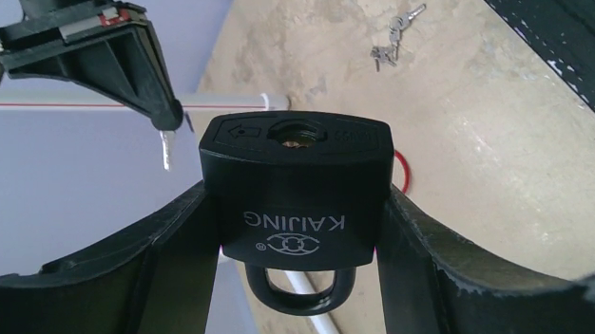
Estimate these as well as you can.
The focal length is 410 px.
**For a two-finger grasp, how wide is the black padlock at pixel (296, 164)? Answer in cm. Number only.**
4.9

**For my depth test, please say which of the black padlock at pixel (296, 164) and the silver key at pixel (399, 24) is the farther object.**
silver key

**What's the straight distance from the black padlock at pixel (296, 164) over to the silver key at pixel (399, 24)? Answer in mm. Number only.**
424

